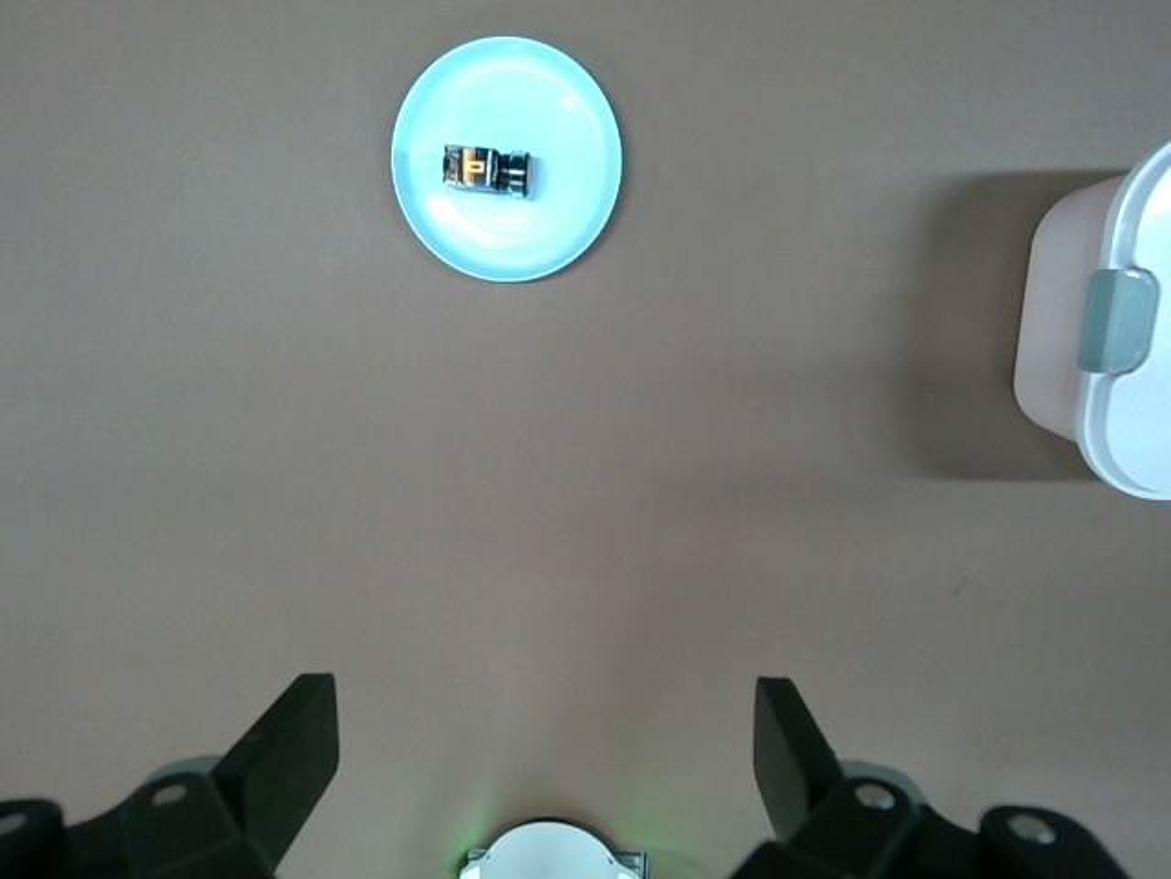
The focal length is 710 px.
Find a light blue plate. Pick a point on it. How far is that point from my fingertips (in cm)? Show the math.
Where the fingertips would meet: at (546, 715), depth ~ 16.4 cm
Light blue plate: at (502, 92), depth ~ 56.1 cm
Forward = object depth - fingertip depth = 56.1 - 16.4 = 39.7 cm
Right of the fingertips ~ -6.0 cm
Down from the fingertips ~ -34.4 cm
Total distance = sqrt(forward**2 + right**2 + down**2) = sqrt(39.7**2 + (-6.0)**2 + (-34.4)**2) = 52.9 cm
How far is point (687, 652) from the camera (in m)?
0.67
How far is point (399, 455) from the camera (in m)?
0.64
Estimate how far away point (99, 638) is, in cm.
69.4
